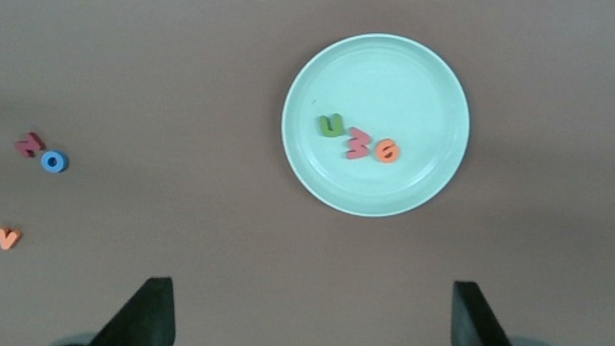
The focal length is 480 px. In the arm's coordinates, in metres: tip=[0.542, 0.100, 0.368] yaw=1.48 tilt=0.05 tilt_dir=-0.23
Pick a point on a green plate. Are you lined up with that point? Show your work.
Green plate: pixel (377, 67)
Spot straight below the gripper: (338, 117)
Offset right in the picture ≈ 0.043 m
Offset up in the picture ≈ 0.054 m
Picture right, in the arm's axes = (cos(yaw), sin(yaw)) = (cos(1.48), sin(1.48)) = (0.091, 0.996)
Picture up, in the arm's axes = (-sin(yaw), cos(yaw)) = (-0.996, 0.091)
Move = offset right × picture right + offset up × picture up = 0.043 × (0.091, 0.996) + 0.054 × (-0.996, 0.091) = (-0.050, 0.048) m
New position = tip + move = (0.542, 0.100) + (-0.050, 0.048) = (0.492, 0.148) m
Distance to move = √((-0.050)² + 0.048²) = 0.069 m
Lined up (within 0.02 m)? 0.069 ≥ 0.02, so no
